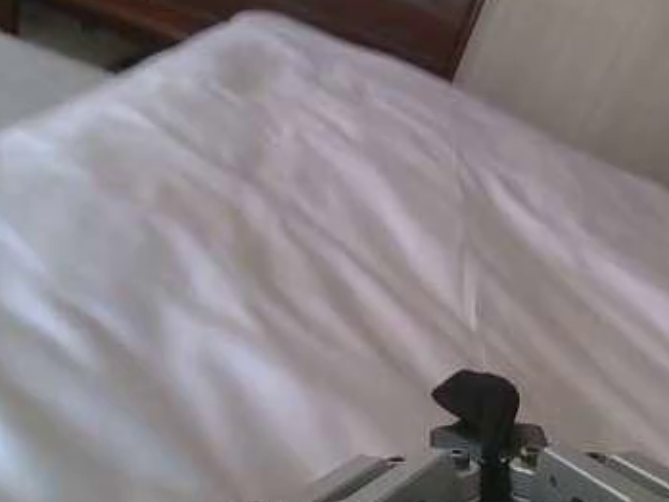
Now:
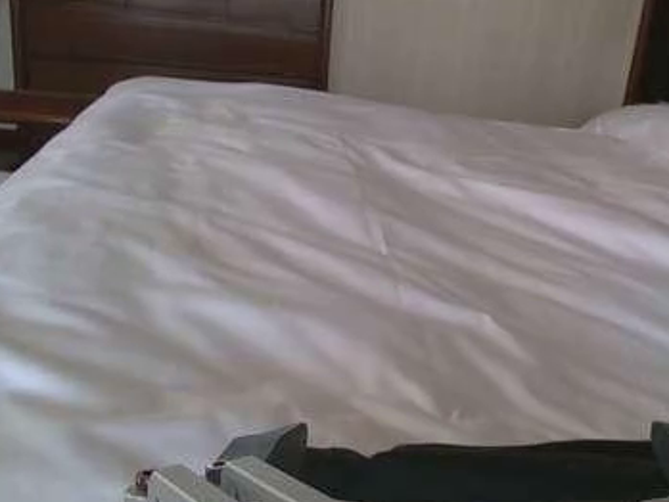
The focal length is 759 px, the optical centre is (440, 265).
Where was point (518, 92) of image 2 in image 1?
[644, 135]
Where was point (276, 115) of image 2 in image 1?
[397, 102]
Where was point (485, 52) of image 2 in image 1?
[625, 85]
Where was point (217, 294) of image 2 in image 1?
[256, 341]
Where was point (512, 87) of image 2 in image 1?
[640, 128]
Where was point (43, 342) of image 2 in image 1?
[12, 358]
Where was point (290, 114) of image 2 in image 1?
[412, 103]
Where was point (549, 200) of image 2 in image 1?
out of view
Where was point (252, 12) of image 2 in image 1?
out of view
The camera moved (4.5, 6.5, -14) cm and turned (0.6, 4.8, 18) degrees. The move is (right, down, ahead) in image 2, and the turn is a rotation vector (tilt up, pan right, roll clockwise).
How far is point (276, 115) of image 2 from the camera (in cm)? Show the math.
Same point in image 1: (397, 102)
Lens distortion: small
With the camera's turn undone = (397, 102) rotated by (-0.6, -4.8, -18) degrees = (286, 140)
Parallax in y = 140 - 115 = 25 px
Pixels from centre = 140 - 265 = -125 px
Depth = (focal length * move down - pixels from centre * move ahead) / parallax = (759 * 6.5 - (-125) * (-14)) / 25 = (4933.5 - 1750) / 25 = 3183.5 / 25 = 127.3 cm
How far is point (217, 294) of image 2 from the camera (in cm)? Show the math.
Same point in image 1: (256, 341)
Lens distortion: small
With the camera's turn undone = (256, 341) rotated by (-0.6, -4.8, -18) degrees = (223, 415)
Parallax in y = 415 - 294 = 121 px
Pixels from centre = 415 - 265 = 150 px
Depth = (focal length * move down - pixels from centre * move ahead) / parallax = (759 * 6.5 - 150 * (-14)) / 121 = (4933.5 - (-2100)) / 121 = 7033.5 / 121 = 58.1 cm
